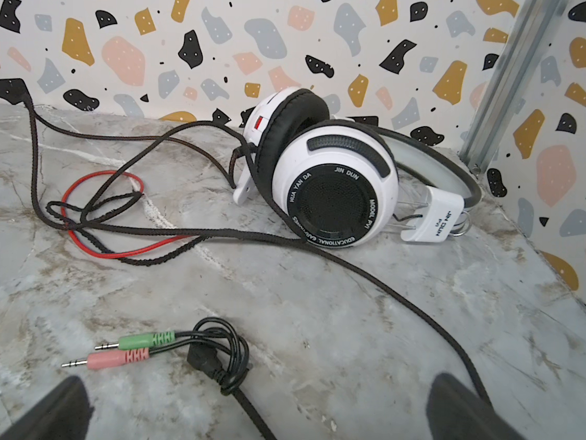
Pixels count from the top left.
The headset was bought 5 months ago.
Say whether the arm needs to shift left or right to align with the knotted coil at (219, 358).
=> left
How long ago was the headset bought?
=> 5 months ago
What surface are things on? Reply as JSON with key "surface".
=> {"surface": "grey marbled surface"}
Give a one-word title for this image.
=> Headphones
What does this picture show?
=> A white and black headset lies on a marbled surface with dark cables, a red cord, and green and pink audio plugs, in front of a terrazzo-patterned backdrop.
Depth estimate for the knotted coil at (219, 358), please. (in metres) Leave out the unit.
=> 0.214
